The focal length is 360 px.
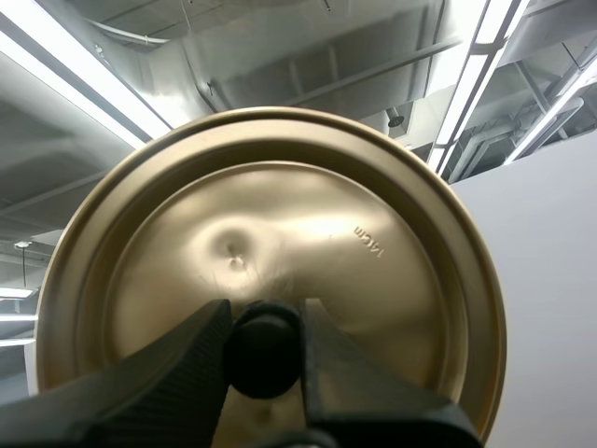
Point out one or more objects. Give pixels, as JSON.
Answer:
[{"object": "gold lid", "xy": [281, 271]}]

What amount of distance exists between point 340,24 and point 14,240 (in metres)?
3.21

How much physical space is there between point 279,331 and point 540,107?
4715 mm

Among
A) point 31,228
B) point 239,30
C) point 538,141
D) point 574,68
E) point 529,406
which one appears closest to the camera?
point 529,406

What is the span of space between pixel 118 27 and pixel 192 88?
0.51 metres

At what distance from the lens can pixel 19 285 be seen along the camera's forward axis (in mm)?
4346

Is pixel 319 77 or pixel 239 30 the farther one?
pixel 319 77

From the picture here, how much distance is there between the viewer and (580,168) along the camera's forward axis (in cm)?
44.2

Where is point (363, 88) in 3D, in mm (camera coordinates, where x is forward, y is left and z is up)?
(2324, -373, 866)

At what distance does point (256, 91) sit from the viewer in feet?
7.10

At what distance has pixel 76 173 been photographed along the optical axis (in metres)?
2.42

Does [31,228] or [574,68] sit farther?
[574,68]

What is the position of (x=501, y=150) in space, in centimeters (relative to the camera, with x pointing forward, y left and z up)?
(501.4, -272.9, 100.8)

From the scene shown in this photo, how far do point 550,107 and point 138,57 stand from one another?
12.983 ft

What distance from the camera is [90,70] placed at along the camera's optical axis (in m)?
1.52

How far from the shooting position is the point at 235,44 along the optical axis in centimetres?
187.2

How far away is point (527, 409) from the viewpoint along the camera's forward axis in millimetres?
399

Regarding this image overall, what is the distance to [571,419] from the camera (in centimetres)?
38.9
